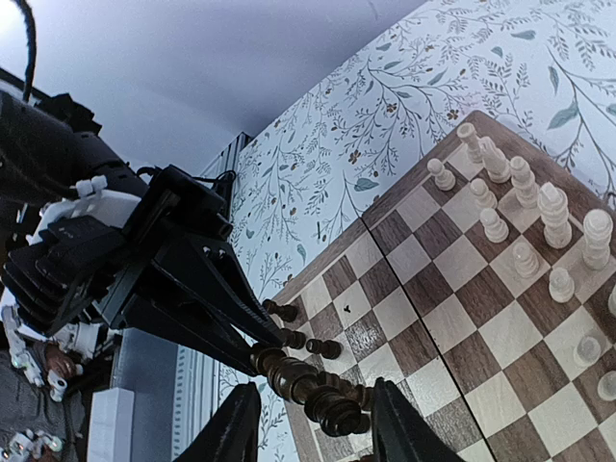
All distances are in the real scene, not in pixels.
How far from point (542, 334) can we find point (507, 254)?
56mm

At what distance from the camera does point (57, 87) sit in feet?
1.802

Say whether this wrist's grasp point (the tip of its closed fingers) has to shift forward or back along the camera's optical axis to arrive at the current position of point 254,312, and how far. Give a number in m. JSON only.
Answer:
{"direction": "forward", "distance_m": 0.081}

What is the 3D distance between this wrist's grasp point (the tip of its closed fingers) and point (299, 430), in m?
0.181

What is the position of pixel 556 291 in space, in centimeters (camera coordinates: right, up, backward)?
(13.4, -3.4, -14.1)

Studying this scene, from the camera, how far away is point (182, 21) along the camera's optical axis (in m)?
0.480

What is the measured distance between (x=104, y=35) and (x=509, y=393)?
2.527 ft

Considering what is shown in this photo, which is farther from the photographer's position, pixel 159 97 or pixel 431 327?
pixel 159 97

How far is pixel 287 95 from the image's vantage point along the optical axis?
0.626 meters

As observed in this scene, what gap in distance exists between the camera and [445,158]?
0.821 ft

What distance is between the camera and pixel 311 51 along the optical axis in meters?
0.548

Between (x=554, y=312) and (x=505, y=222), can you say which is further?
(x=505, y=222)

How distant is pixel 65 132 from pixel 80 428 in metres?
1.077

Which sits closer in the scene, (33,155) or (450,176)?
(33,155)

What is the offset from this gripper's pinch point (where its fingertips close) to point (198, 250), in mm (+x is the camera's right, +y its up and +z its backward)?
(-56, 41, -64)

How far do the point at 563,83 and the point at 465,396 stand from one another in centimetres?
26.8

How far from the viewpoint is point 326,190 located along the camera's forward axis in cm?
38.7

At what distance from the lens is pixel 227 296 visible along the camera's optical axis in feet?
0.513

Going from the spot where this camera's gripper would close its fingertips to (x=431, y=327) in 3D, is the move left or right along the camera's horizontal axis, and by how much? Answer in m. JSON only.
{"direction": "right", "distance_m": 0.079}

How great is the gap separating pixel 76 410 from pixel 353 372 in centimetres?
107.3

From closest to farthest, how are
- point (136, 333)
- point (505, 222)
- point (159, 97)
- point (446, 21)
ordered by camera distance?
point (505, 222) → point (446, 21) → point (159, 97) → point (136, 333)

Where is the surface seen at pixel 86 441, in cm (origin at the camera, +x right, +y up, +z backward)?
(-67.2, -64.0, -68.5)

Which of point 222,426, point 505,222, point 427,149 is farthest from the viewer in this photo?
point 427,149

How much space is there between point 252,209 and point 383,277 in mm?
297

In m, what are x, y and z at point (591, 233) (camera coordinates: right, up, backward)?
(0.132, -0.002, -0.114)

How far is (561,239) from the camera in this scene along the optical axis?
0.495 ft

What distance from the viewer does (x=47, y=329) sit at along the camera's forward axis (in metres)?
0.079
